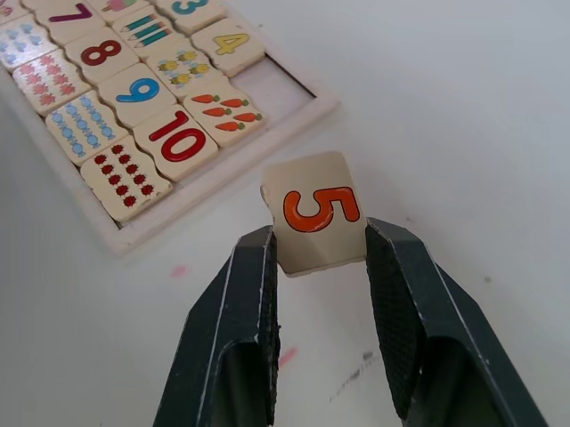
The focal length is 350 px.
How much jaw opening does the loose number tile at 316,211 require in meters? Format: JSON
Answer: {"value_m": 0.025}
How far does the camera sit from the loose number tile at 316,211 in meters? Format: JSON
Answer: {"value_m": 0.099}
